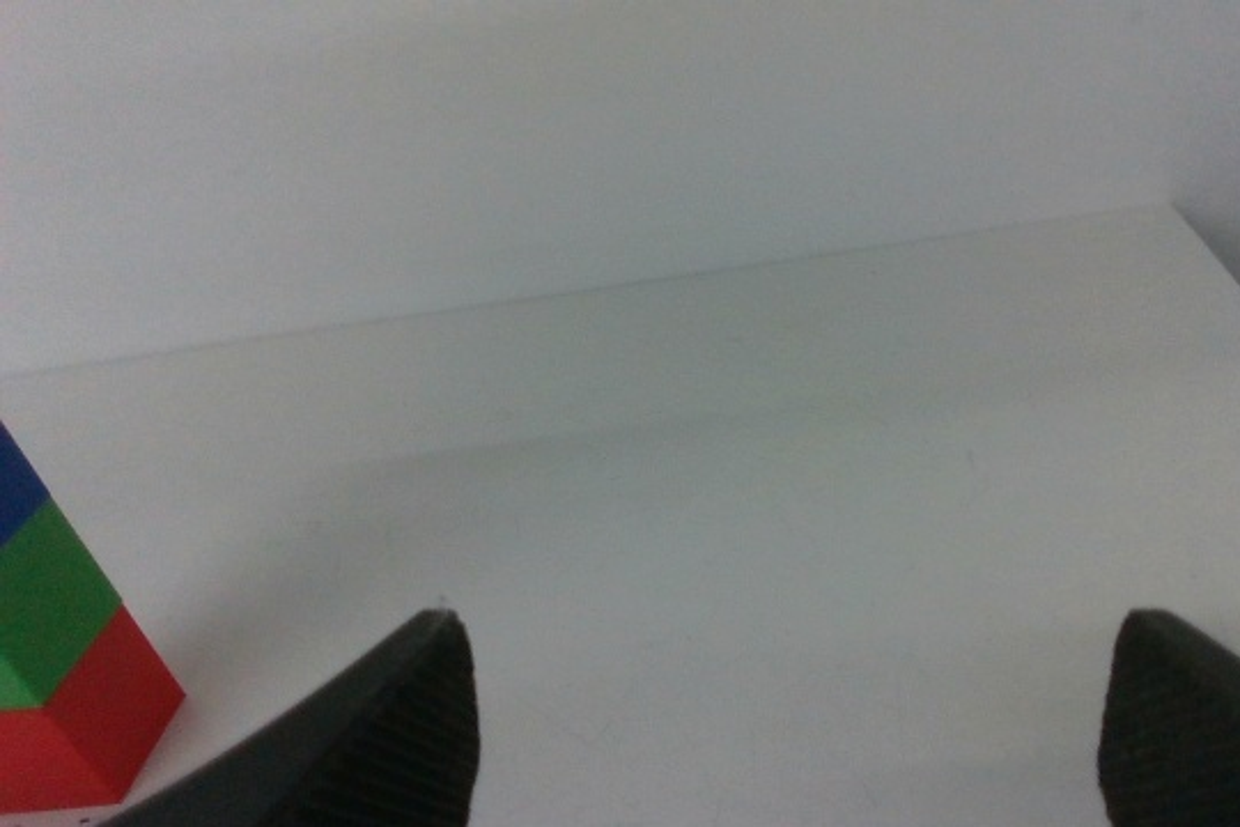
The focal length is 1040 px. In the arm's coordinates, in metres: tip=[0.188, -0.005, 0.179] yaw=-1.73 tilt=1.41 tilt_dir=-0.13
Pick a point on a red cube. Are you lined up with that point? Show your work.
Red cube: at (95, 713)
Going straight down, the gripper lands: below the picture
Offset right in the picture ≈ -0.254 m
Offset up in the picture ≈ 0.172 m
Picture right, in the arm's axes = (cos(yaw), sin(yaw)) = (cos(-1.73), sin(-1.73)) = (-0.159, -0.987)
Picture up, in the arm's axes = (-sin(yaw), cos(yaw)) = (0.987, -0.159)
Move = offset right × picture right + offset up × picture up = -0.254 × (-0.159, -0.987) + 0.172 × (0.987, -0.159) = (0.210, 0.223) m
Goal = tip + move = (0.188, -0.005) + (0.210, 0.223) = (0.398, 0.218) m
Distance to move = √(0.210² + 0.223²) = 0.306 m
Lined up (within 0.02 m)? 0.306 ≥ 0.02, so no
